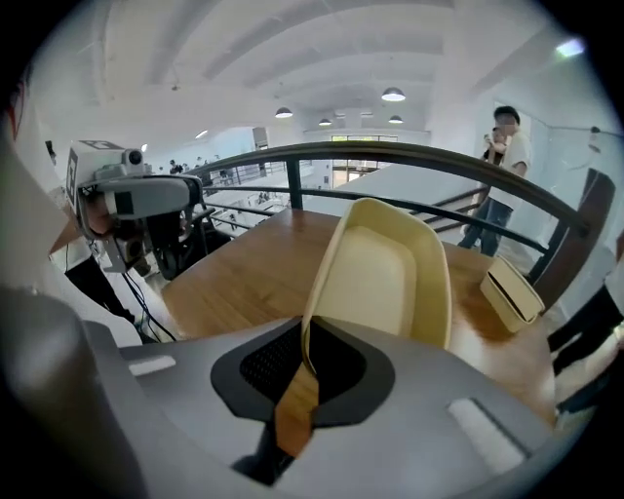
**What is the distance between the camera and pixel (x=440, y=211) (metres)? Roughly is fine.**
Depth: 0.49 m.

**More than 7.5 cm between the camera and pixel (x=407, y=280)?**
yes

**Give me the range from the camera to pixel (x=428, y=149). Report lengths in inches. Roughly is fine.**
It's 15 in away.

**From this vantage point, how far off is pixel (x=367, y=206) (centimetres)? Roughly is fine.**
Close to 16 cm.

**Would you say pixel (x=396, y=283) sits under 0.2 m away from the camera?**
yes

